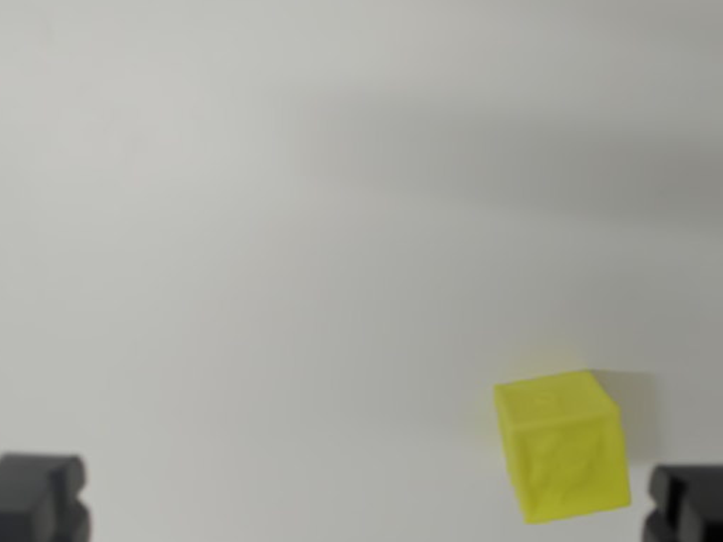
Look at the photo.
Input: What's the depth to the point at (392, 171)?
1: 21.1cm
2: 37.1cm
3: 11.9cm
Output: 2: 37.1cm
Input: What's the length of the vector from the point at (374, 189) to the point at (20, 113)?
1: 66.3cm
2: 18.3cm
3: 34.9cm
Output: 2: 18.3cm
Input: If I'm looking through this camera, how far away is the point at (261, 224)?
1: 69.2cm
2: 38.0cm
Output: 2: 38.0cm
